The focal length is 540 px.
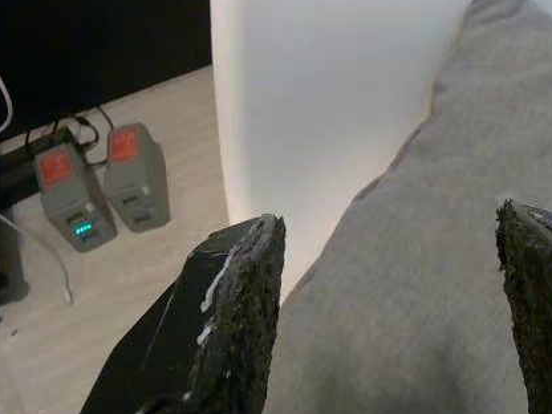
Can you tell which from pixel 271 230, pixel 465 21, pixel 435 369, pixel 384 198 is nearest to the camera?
pixel 271 230

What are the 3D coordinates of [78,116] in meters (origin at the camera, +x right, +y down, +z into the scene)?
(-0.376, -0.176, 1.072)

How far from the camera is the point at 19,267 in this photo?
0.959m

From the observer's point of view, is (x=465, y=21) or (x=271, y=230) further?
(x=465, y=21)

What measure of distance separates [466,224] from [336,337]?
0.088m

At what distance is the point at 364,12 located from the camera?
13.15 inches

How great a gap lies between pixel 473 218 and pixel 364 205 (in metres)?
0.068

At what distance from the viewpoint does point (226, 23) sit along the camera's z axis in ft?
0.995

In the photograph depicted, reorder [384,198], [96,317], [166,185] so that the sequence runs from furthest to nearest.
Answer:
[166,185]
[96,317]
[384,198]

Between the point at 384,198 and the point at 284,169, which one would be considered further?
the point at 284,169

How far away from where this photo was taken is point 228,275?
0.259 ft

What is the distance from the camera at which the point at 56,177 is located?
0.928 meters

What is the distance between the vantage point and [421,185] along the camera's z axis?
0.299m

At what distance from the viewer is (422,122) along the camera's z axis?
13.66 inches

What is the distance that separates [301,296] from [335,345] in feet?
0.162

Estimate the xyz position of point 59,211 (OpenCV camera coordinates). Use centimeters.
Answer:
(-34.0, 0.6, 89.4)

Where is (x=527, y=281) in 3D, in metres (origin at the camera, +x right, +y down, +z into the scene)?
(0.044, 0.013, 0.090)

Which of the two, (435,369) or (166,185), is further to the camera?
(166,185)

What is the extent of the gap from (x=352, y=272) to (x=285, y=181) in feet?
0.366

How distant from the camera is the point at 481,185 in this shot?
0.279 meters

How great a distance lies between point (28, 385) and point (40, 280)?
16.6 centimetres

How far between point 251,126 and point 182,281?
27.8 cm

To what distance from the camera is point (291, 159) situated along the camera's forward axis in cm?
37.4
